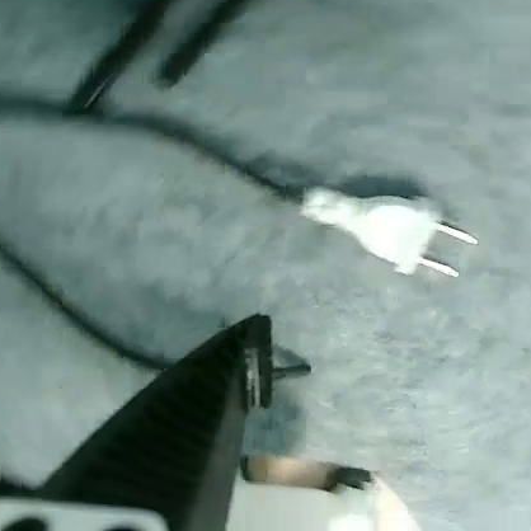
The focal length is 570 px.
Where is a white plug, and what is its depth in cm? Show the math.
Position in the image: (380, 224)
Edges: (370, 252), (402, 199)
Size in pixels = √((402 - 370)² + (252 - 199)²) = 62 px
Actual size ≈ 2.0 cm
Depth = focal length × actual size / size in pixels = 570 × 2.0 / 62 = 18.4 cm
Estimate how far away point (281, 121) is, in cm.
17.5
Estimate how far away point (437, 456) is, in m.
0.227
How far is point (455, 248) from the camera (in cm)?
19.1
